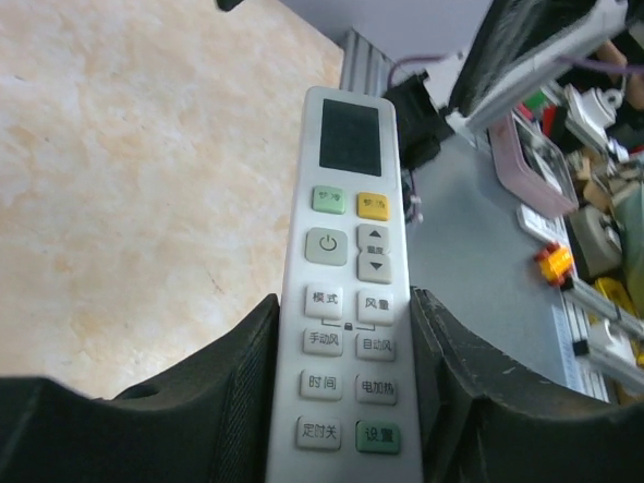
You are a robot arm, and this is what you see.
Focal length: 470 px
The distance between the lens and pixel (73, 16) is 46cm.
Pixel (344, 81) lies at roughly 71cm from the camera.
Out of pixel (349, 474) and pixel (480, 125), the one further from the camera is pixel (480, 125).
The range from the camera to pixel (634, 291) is 223cm.
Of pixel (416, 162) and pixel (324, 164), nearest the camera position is pixel (324, 164).
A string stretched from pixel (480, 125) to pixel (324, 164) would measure 84cm.
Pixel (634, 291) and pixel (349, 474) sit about 264cm from each other.
